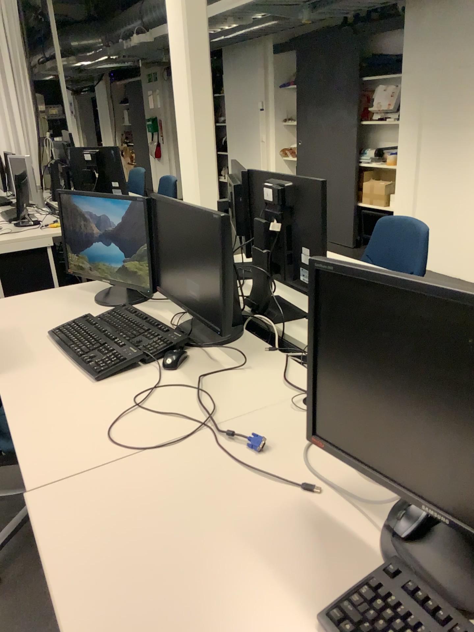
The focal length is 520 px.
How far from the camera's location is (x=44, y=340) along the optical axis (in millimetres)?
1803

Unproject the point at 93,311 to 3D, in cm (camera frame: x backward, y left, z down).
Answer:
(-201, 55, 1)

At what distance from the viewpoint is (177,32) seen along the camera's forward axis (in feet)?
11.3

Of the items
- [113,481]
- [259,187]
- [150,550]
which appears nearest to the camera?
[150,550]

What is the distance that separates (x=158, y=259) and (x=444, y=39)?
3481mm

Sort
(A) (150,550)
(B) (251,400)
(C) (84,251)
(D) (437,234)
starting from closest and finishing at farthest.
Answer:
(A) (150,550) → (B) (251,400) → (C) (84,251) → (D) (437,234)

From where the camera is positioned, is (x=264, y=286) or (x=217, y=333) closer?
(x=217, y=333)

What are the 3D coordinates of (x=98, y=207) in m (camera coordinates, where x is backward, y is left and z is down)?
(-2.14, 0.56, -0.42)

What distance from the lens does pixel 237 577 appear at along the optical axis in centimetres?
86

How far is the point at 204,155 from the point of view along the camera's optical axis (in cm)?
357

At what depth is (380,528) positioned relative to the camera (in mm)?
931

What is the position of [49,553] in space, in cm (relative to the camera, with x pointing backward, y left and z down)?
(-93, 33, 43)

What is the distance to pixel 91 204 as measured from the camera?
2184mm

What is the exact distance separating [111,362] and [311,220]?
757 mm

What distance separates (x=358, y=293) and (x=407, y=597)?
17.8 inches

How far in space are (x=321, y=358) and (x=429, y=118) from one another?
406 cm

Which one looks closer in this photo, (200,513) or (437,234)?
(200,513)

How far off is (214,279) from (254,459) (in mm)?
594

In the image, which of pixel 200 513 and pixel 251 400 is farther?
pixel 251 400

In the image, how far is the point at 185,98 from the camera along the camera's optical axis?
3486mm

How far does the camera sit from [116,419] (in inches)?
52.0

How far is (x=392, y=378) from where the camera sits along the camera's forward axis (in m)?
0.82

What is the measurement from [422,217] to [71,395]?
12.9ft
